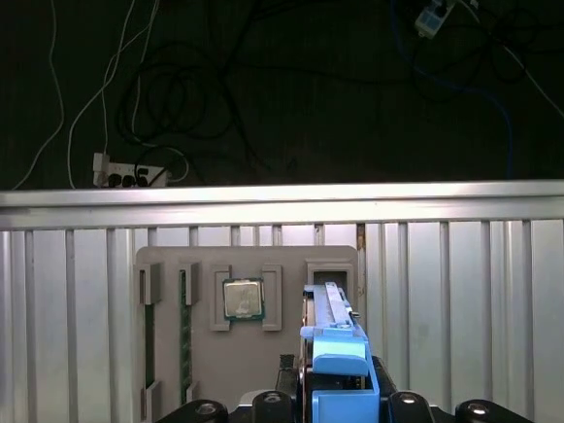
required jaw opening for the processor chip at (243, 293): 0.03 meters
